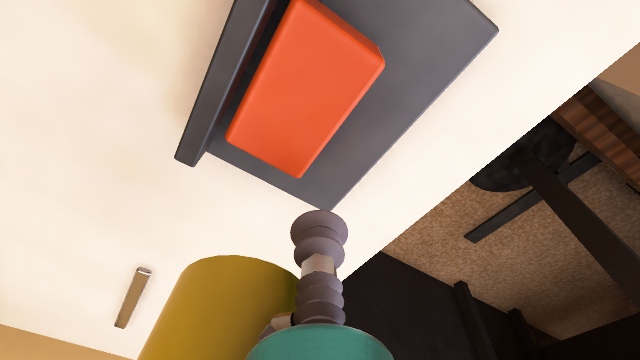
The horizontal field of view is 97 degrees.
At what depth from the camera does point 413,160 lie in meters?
0.240

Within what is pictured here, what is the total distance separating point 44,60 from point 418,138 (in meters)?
0.283

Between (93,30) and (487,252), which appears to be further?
(487,252)

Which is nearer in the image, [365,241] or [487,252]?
[365,241]

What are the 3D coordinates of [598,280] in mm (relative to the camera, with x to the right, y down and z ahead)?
(1387, 501, 1422)

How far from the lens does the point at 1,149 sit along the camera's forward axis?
256 mm

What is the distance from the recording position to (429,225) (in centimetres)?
125.5

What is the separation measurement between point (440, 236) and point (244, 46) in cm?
133.2

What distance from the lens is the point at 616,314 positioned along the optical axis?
5.228 ft

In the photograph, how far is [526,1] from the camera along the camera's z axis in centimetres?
16.9

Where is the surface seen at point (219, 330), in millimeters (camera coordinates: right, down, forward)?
(-29, 44, 84)

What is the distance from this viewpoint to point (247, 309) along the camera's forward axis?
90mm

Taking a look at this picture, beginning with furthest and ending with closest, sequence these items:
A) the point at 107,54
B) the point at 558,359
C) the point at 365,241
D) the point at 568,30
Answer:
the point at 558,359 → the point at 365,241 → the point at 107,54 → the point at 568,30

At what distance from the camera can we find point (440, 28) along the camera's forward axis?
0.539ft

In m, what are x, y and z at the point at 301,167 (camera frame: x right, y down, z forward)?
(-0.012, -0.008, 0.182)

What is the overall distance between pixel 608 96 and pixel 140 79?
0.856 meters

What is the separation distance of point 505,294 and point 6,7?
6.391 feet

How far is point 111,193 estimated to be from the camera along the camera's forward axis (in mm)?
281

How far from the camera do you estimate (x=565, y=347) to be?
4.510 ft

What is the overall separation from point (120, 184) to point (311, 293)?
0.266 meters

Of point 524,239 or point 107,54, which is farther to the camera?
point 524,239

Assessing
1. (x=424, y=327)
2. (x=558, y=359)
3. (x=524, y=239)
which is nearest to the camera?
(x=424, y=327)

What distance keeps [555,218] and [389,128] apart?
1.374m
